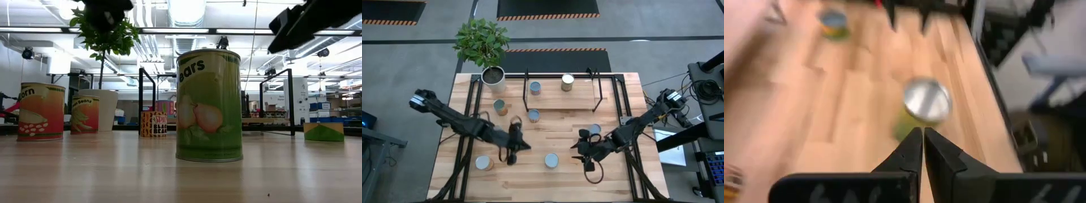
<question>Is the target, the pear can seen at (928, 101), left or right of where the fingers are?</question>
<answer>right</answer>
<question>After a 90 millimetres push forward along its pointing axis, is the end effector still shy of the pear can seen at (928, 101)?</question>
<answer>Yes</answer>
